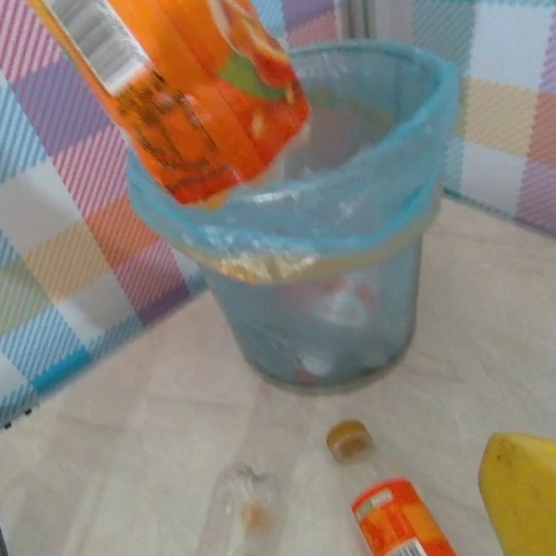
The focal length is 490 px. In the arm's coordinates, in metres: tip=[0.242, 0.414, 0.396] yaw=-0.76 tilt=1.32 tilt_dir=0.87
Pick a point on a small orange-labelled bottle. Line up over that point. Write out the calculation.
Small orange-labelled bottle: pixel (401, 529)
Going straight down, the gripper lands: below the image
Gap right in the image ≈ 0.056 m
Gap up in the image ≈ 0.107 m
Image right, in the arm's axes = (cos(yaw), sin(yaw)) = (cos(-0.76), sin(-0.76)) = (0.725, -0.689)
Image up, in the arm's axes = (-sin(yaw), cos(yaw)) = (0.689, 0.725)
Move = gap right × image right + gap up × image up = 0.056 × (0.725, -0.689) + 0.107 × (0.689, 0.725) = (0.114, 0.039) m
Goal = tip + move = (0.242, 0.414) + (0.114, 0.039) = (0.356, 0.453) m
Distance to move = √(0.114² + 0.039²) = 0.120 m
Lined up before the move (within 0.02 m)? 0.120 ≥ 0.02, so no
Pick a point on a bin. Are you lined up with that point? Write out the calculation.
Bin: pixel (333, 231)
Going straight down, the gripper lands: below the image
Gap right in the image ≈ 0.045 m
Gap up in the image ≈ 0.236 m
Image right, in the arm's axes = (cos(yaw), sin(yaw)) = (cos(-0.76), sin(-0.76)) = (0.725, -0.689)
Image up, in the arm's axes = (-sin(yaw), cos(yaw)) = (0.689, 0.725)
Move = gap right × image right + gap up × image up = 0.045 × (0.725, -0.689) + 0.236 × (0.689, 0.725) = (0.195, 0.140) m
Goal = tip + move = (0.242, 0.414) + (0.195, 0.140) = (0.437, 0.554) m
Distance to move = √(0.195² + 0.140²) = 0.240 m
Lined up (within 0.02 m)? 0.240 ≥ 0.02, so no
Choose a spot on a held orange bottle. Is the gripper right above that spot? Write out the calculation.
Held orange bottle: pixel (175, 82)
Going straight down, the gripper lands: below the image
Gap right in the image ≈ -0.007 m
Gap up in the image ≈ 0.098 m
Image right, in the arm's axes = (cos(yaw), sin(yaw)) = (cos(-0.76), sin(-0.76)) = (0.725, -0.689)
Image up, in the arm's axes = (-sin(yaw), cos(yaw)) = (0.689, 0.725)
Move = gap right × image right + gap up × image up = -0.007 × (0.725, -0.689) + 0.098 × (0.689, 0.725) = (0.062, 0.076) m
Goal = tip + move = (0.242, 0.414) + (0.062, 0.076) = (0.304, 0.490) m
Distance to move = √(0.062² + 0.076²) = 0.098 m
Lined up (within 0.02 m)? 0.098 ≥ 0.02, so no
